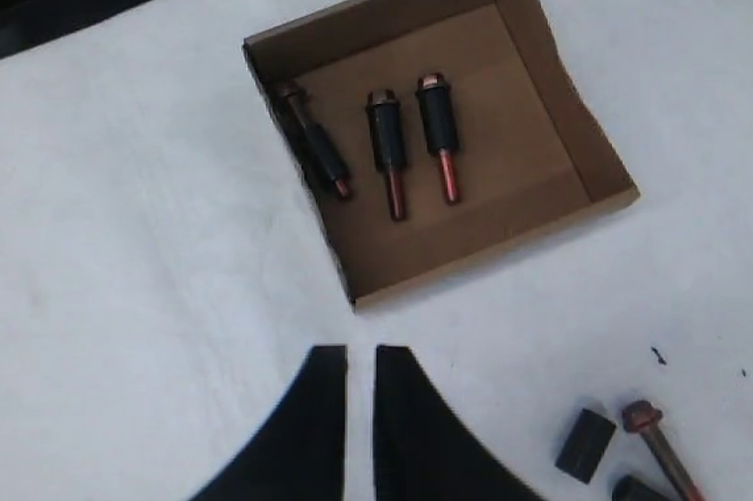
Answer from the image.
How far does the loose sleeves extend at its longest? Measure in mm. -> 32 mm
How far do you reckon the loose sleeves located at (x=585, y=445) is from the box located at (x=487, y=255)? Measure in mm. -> 101 mm
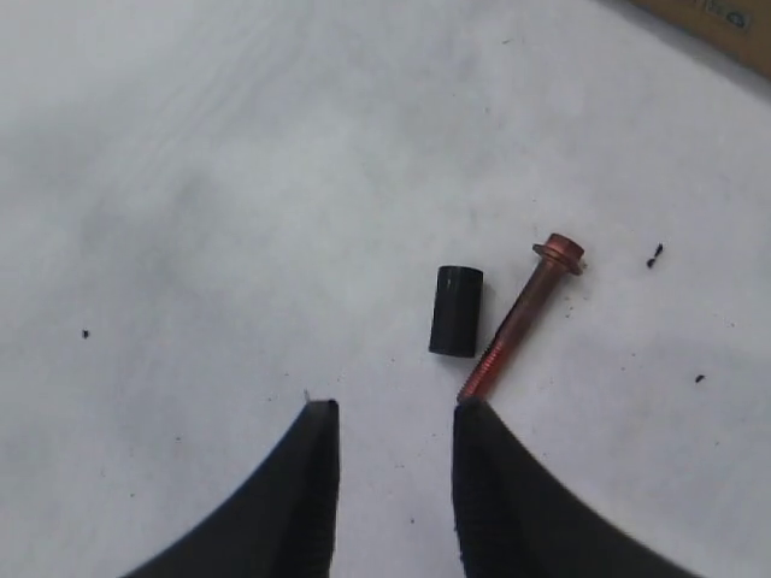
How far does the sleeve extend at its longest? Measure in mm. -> 34 mm
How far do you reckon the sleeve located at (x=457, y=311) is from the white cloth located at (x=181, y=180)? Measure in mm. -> 145 mm
